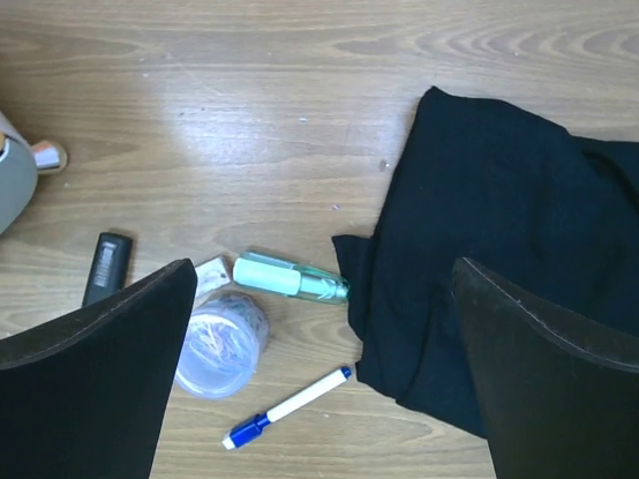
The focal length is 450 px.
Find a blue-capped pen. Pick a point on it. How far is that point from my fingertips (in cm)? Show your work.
Where the fingertips would meet: pixel (321, 269), depth ~ 14.9 cm
Blue-capped pen: pixel (287, 406), depth ~ 33.9 cm
Ahead = object depth - fingertip depth = 33.9 - 14.9 = 19.0 cm
Right of the fingertips ~ -3.3 cm
Down from the fingertips ~ 12.9 cm
Distance = sqrt(ahead**2 + right**2 + down**2) = sqrt(19.0**2 + (-3.3)**2 + 12.9**2) = 23.2 cm
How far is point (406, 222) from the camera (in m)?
0.31
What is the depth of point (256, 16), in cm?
32.5
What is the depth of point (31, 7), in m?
0.33
